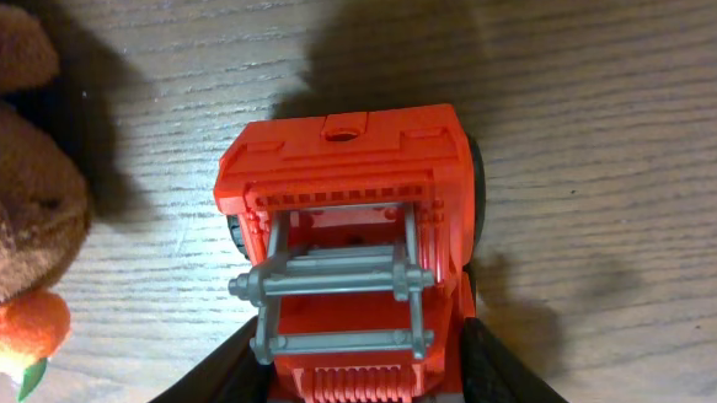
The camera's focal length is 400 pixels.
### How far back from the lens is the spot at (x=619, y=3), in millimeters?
100 millimeters

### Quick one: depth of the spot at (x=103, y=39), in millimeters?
114 millimeters

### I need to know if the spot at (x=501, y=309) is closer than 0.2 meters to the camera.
yes

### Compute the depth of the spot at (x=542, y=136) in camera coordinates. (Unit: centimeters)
11.8 centimeters

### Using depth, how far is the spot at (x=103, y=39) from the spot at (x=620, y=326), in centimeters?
19.9 centimeters

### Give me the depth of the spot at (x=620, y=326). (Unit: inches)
5.8 inches

